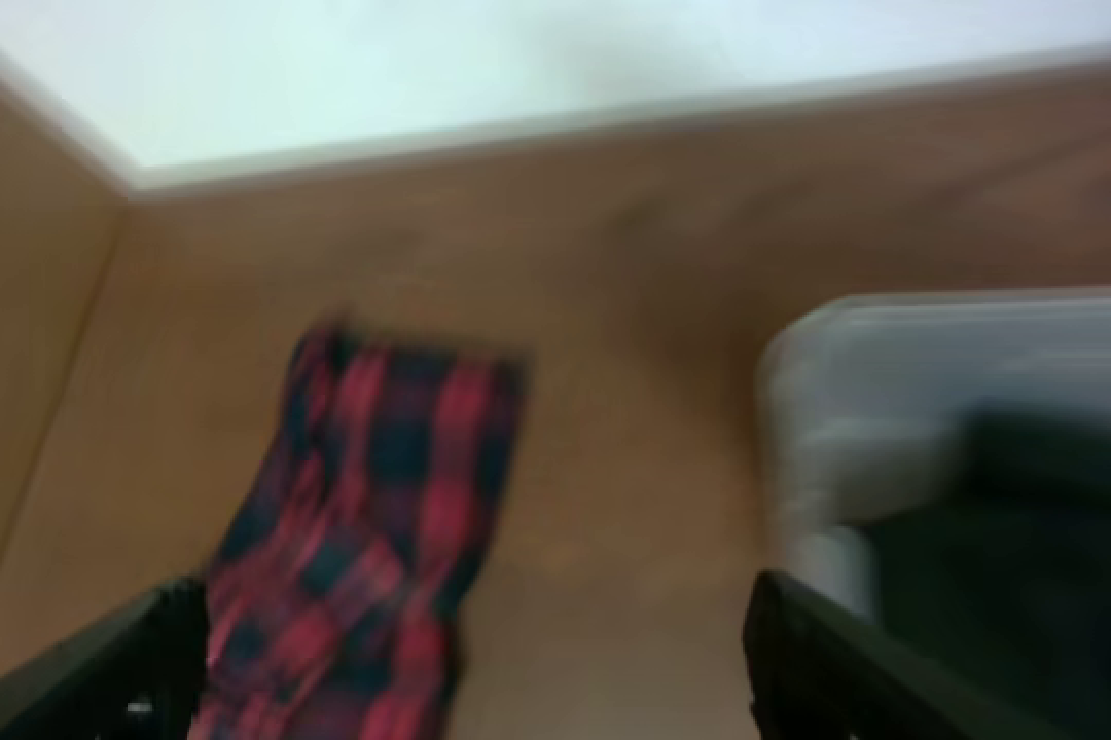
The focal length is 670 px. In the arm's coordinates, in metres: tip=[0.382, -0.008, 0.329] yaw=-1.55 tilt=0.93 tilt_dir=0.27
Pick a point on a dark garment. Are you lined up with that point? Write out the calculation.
Dark garment: at (354, 545)
Going straight down, the gripper lands at: (636, 664)
Gap right in the picture ≈ -0.181 m
Gap up in the picture ≈ 0.075 m
Picture right, in the arm's axes = (cos(yaw), sin(yaw)) = (cos(-1.55), sin(-1.55)) = (0.021, -1.000)
Picture up, in the arm's axes = (-sin(yaw), cos(yaw)) = (1.000, 0.021)
Move = gap right · picture right + gap up · picture up = -0.181 · (0.021, -1.000) + 0.075 · (1.000, 0.021) = (0.071, 0.183) m
New position = tip + move = (0.382, -0.008) + (0.071, 0.183) = (0.453, 0.175) m
Distance to move = √(0.071² + 0.183²) = 0.196 m
Lined up (within 0.02 m)? 0.196 ≥ 0.02, so no
